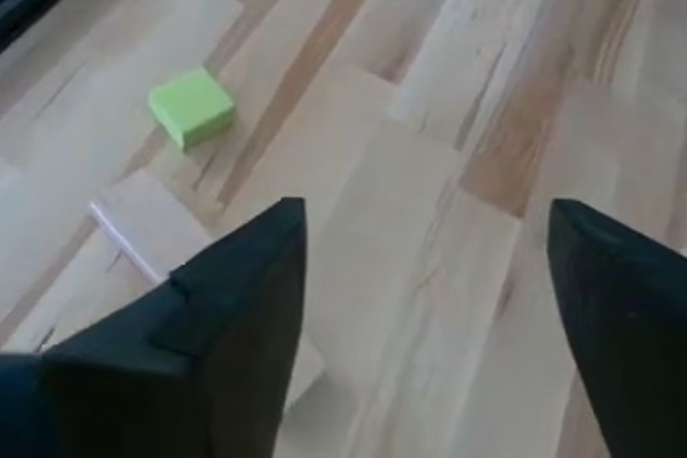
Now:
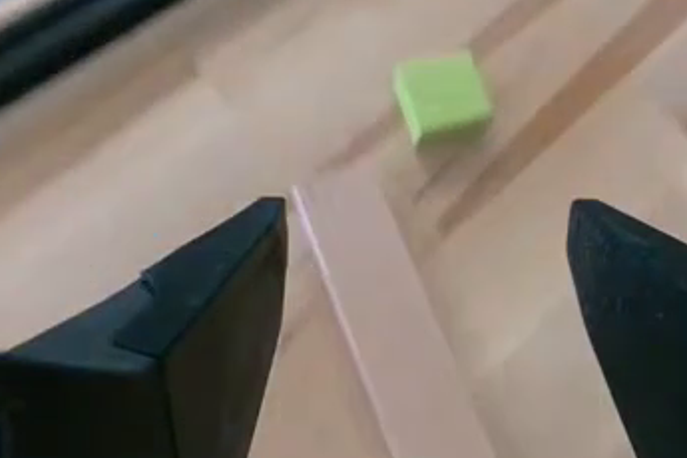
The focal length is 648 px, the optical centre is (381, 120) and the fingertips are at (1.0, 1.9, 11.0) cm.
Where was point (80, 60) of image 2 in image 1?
out of view
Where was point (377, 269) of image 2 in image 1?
[178, 243]
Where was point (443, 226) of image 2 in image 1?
[223, 199]
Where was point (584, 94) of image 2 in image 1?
[303, 75]
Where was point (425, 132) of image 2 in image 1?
[185, 133]
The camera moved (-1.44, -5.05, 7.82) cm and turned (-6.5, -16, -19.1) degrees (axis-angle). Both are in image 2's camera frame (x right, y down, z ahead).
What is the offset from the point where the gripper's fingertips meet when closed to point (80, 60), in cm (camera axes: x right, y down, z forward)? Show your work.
Same point in image 1: out of view, so can't triangulate
Estimated depth ~ 24.8 cm
Right of the camera = (x - centre x) * depth / focal length = (80 - 381) * 24.8 / 648 = -11.5 cm
Down from the camera = (y - centre y) * depth / focal length = (60 - 120) * 24.8 / 648 = -2.3 cm
From the fingertips = (right, down, depth) - fingertips = (-11.5, -2.3, 24.8) - (1.0, 1.9, 11.0) = (-12.5, -4.2, 13.8) cm
Between the fingers? no
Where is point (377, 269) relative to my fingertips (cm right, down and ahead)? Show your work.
Same point in image 1: (178, 243)
Lens distortion: small
With the camera's turn undone = (178, 243) rotated by (6.5, 16, 19.1) degrees = (348, 125)
Disparity in y = 125 - 269 = -144 px
Pixels from centre = 125 - 120 = 5 px
Depth = (focal length * move down - pixels from centre * move ahead) / disparity = (648 * (-5.05) - 5 * 7.82) / (-144) = (-3272.4 - 39.1) / (-144) = -3311.5 / (-144) = 23.0 cm
Right of the camera = (x - centre x) * depth / focal length = (377 - 381) * 23.0 / 648 = -0.1 cm
Down from the camera = (y - centre y) * depth / focal length = (269 - 120) * 23.0 / 648 = 5.3 cm
From the fingertips = (right, down, depth) - fingertips = (-0.1, 5.3, 23.0) - (1.0, 1.9, 11.0) = (-1.1, 3.4, 12.0) cm
Between the fingers? no
